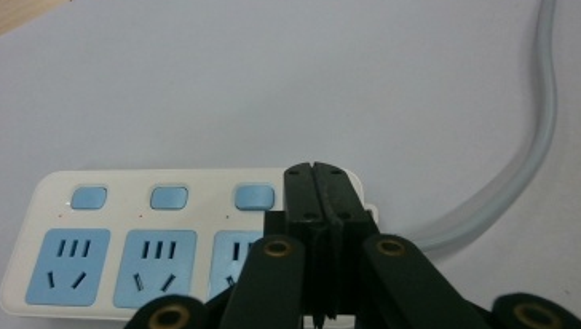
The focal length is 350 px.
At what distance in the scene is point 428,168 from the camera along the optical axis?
194 millimetres

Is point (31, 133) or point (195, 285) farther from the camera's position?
point (31, 133)

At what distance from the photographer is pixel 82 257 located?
0.157m

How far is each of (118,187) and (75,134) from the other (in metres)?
0.083

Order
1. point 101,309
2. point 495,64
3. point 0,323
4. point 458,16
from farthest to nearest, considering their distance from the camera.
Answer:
1. point 458,16
2. point 495,64
3. point 0,323
4. point 101,309

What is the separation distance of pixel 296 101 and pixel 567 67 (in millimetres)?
168

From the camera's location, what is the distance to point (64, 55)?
10.17 inches

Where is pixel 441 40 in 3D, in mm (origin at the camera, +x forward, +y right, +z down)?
(233, 101, -83)

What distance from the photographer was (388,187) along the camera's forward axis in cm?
19.1

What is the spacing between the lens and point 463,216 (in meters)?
0.181

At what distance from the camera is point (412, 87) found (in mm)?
218

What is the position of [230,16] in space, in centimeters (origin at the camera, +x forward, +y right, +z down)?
(26.0, -4.5, -11.1)

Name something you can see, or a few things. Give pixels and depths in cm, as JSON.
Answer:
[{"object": "white power strip", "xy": [146, 248], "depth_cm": 15.6}]

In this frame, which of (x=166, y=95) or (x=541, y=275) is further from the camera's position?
(x=166, y=95)

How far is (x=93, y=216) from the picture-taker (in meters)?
0.166

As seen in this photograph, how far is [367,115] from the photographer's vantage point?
21.2cm

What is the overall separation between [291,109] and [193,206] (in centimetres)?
9.0

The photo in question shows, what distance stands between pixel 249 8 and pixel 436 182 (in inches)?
7.23
